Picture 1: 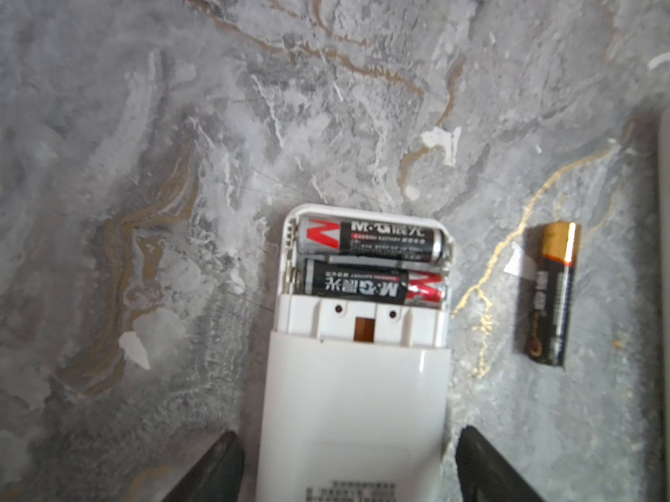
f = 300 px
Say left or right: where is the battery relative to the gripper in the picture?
right
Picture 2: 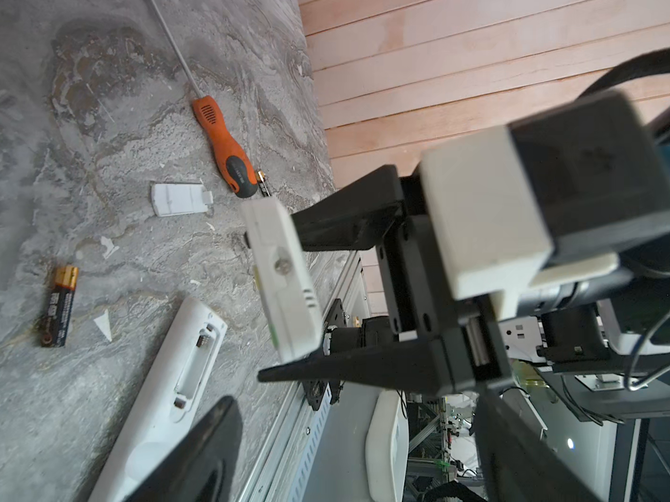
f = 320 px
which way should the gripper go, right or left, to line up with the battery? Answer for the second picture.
left
